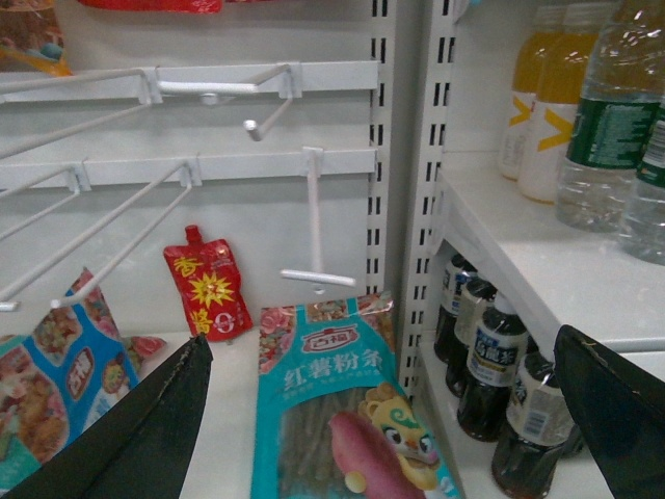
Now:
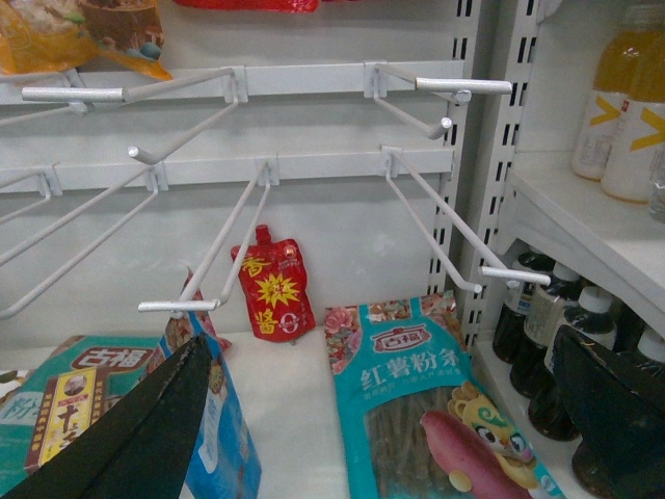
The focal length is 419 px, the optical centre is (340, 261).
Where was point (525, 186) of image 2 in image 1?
[448, 187]
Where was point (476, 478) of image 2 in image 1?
[372, 479]
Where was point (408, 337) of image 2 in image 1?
[337, 337]
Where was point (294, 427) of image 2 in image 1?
[213, 427]
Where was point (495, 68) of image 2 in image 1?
[421, 68]
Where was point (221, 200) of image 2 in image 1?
[149, 200]
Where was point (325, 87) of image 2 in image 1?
[238, 88]
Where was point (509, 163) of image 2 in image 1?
[438, 163]
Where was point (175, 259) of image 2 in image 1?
[106, 259]
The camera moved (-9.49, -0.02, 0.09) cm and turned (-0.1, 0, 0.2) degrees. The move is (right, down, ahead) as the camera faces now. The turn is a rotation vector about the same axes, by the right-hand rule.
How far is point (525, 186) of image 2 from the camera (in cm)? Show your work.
Match in image 1: (448, 187)
Lens distortion: small
Corrected for the turn = (448, 187) rotated by (0.1, 0, -0.2) degrees = (448, 186)
Parallax in x = 448 - 525 = -77 px
Pixels from centre = 448 - 340 = 108 px
Depth = (focal length · move right - pixels from centre · move ahead) / parallax = (419 · (-9.49) - 108 · 0.09) / (-77) = (-3976.31 - 9.72) / (-77) = -3986.03 / (-77) = 51.8 cm
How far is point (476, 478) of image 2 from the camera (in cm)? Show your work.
Match in image 1: (372, 479)
Lens distortion: small
Corrected for the turn = (372, 479) rotated by (0.1, 0, -0.2) degrees = (373, 478)
Parallax in x = 373 - 476 = -103 px
Pixels from centre = 373 - 340 = 33 px
Depth = (focal length · move right - pixels from centre · move ahead) / parallax = (419 · (-9.49) - 33 · 0.09) / (-103) = (-3976.31 - 2.97) / (-103) = -3979.28 / (-103) = 38.6 cm
